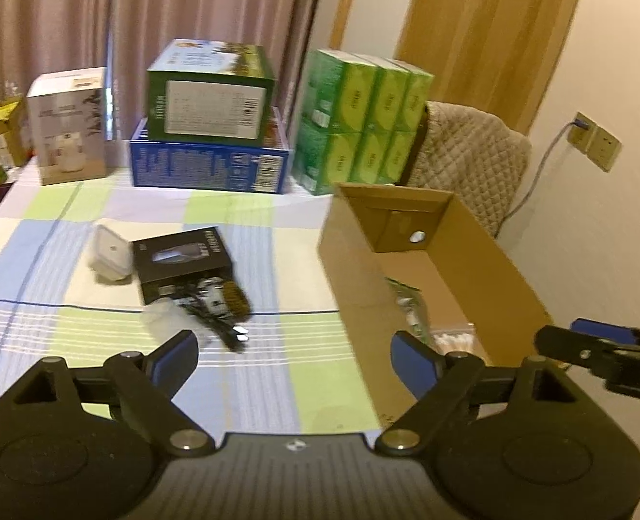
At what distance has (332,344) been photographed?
449 millimetres

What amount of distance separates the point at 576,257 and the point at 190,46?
40.87 inches

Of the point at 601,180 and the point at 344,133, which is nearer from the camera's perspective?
the point at 344,133

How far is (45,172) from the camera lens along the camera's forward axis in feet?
1.623

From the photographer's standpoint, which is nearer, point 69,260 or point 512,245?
point 69,260

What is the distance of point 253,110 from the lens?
0.530 meters

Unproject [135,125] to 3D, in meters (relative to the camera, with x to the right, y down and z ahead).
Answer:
(-0.820, -0.603, 1.386)

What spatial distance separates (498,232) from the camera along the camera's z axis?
3.471 feet

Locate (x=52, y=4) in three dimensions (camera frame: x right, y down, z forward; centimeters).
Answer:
(-107.7, -105.1, 87.8)

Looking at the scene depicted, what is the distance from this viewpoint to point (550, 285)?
86.8 cm

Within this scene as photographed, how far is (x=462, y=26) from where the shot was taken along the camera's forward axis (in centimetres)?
65.4

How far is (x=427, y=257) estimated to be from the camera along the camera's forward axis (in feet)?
2.041

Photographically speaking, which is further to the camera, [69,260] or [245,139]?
[245,139]

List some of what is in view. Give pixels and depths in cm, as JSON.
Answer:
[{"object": "desk", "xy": [63, 252], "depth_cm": 42.9}, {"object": "small white case", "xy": [109, 252], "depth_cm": 40.5}]

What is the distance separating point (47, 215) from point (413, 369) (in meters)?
0.598

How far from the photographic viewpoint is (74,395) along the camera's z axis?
0.067 metres

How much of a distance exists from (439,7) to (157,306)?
2.601 ft

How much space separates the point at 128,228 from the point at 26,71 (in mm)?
1375
